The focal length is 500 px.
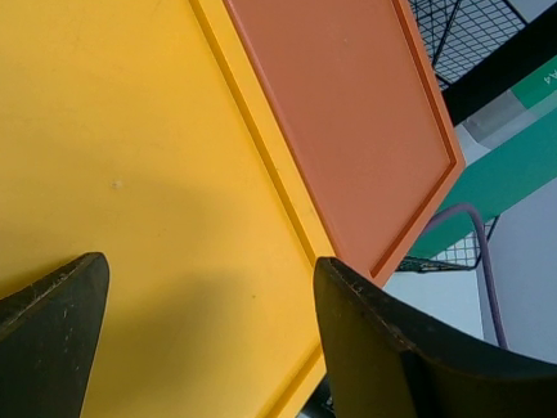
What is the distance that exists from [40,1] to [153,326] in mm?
102

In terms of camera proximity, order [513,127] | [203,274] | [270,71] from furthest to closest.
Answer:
1. [513,127]
2. [270,71]
3. [203,274]

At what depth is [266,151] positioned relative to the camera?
0.20 metres

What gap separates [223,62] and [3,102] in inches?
3.28

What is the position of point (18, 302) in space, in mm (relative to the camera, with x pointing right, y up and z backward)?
(-53, -19, -98)

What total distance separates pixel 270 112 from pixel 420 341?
13.4cm

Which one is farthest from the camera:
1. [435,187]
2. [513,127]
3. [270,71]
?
[513,127]

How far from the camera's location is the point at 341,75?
0.822ft

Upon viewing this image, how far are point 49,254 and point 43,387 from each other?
0.144ft

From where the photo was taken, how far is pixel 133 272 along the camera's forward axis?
0.15m

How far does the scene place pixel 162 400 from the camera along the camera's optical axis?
0.15 metres

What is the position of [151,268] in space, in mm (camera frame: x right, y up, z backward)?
(-40, -19, -156)

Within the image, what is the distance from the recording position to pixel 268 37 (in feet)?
0.69

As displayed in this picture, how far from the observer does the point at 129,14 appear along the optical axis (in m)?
0.16

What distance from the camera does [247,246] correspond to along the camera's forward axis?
18.8cm

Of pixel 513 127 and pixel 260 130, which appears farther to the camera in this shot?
pixel 513 127

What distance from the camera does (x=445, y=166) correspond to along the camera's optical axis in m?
0.33

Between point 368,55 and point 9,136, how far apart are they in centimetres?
19.9

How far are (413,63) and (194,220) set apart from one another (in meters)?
0.21

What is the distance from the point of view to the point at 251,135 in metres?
0.20

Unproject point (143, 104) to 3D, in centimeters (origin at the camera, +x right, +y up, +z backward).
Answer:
(-4.4, 3.4, -16.0)

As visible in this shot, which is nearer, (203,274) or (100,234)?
(100,234)

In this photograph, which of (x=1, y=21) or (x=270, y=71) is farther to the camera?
(x=270, y=71)
